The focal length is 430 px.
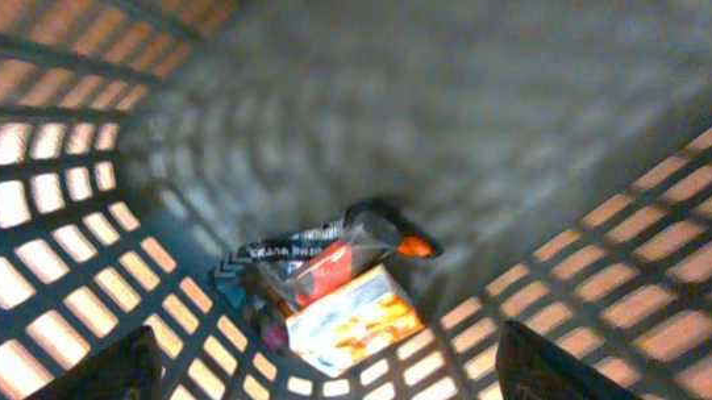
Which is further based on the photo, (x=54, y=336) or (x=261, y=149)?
(x=261, y=149)

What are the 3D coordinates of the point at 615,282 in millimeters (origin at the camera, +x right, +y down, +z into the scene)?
(130, 41, 221)

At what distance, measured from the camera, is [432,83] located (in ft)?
0.890

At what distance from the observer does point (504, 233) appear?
0.967 ft

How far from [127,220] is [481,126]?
9.09 inches

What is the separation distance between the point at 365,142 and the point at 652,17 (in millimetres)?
184

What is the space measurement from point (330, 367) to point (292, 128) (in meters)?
0.163

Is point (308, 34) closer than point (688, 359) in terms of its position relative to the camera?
No

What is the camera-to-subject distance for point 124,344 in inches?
3.10

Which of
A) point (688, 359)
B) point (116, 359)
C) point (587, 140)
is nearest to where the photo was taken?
point (116, 359)

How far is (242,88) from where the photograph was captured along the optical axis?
268mm

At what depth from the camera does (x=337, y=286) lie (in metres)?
0.277

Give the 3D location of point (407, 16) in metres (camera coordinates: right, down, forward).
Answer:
(0.031, -0.112, 0.262)

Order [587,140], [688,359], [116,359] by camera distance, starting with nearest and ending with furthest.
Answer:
[116,359] < [688,359] < [587,140]

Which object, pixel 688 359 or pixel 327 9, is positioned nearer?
pixel 688 359

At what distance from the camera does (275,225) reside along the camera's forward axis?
0.950 feet

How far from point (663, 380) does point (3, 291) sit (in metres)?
0.267

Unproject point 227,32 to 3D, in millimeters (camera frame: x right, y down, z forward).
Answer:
(-77, -101, 250)

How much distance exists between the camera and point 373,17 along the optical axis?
261mm

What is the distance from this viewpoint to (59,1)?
0.469 ft

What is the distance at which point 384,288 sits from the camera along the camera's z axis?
0.276m

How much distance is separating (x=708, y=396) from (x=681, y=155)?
159 millimetres

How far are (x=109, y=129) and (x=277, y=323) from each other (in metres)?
0.163
